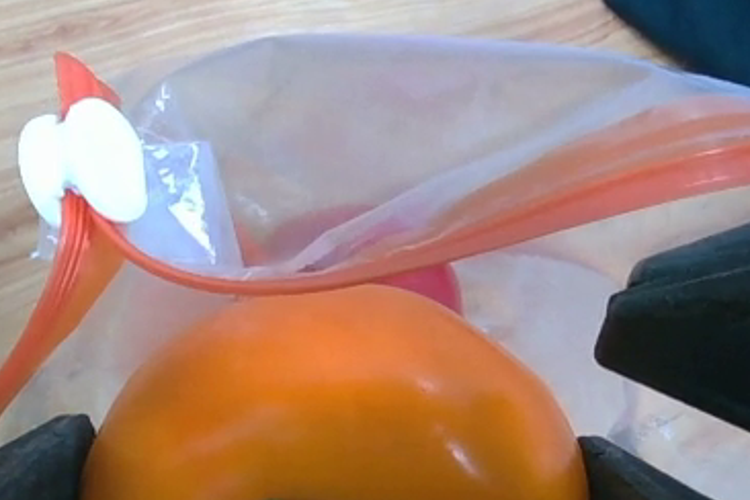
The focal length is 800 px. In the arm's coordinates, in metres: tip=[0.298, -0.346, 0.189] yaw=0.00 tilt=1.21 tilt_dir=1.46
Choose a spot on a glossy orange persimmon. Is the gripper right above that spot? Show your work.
Glossy orange persimmon: at (361, 408)
Spot straight below the gripper: (332, 448)
Offset right in the picture ~ -0.007 m (as if seen from straight overhead; perspective puts the point's pixel right of the landing spot)
Offset up in the picture ~ -0.002 m
Picture right, in the arm's axes = (cos(yaw), sin(yaw)) = (cos(0.00), sin(0.00)) = (1.000, 0.000)
Picture up, in the arm's axes = (-sin(yaw), cos(yaw)) = (0.000, 1.000)
Move = offset right * picture right + offset up * picture up = -0.007 * (1.000, 0.000) + (-0.002) * (0.000, 1.000) = (-0.007, -0.002) m
New position = tip + move = (0.298, -0.346) + (-0.007, -0.002) = (0.291, -0.348) m
Length of the move = sqrt((-0.007)**2 + (-0.002)**2) = 0.007 m
Lined up (within 0.02 m)? 0.007 < 0.02, so yes
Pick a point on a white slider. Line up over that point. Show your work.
White slider: at (85, 152)
Spot straight below the gripper: (332, 448)
Offset right in the picture ~ -0.047 m
Offset up in the picture ~ 0.025 m
Picture right, in the arm's axes = (cos(yaw), sin(yaw)) = (cos(0.00), sin(0.00)) = (1.000, 0.000)
Picture up, in the arm's axes = (-sin(yaw), cos(yaw)) = (0.000, 1.000)
Move = offset right * picture right + offset up * picture up = -0.047 * (1.000, 0.000) + 0.025 * (0.000, 1.000) = (-0.047, 0.025) m
New position = tip + move = (0.298, -0.346) + (-0.047, 0.025) = (0.251, -0.321) m
Length of the move = sqrt((-0.047)**2 + 0.025**2) = 0.053 m
Already lined up (within 0.02 m)? 0.053 >= 0.02, so no
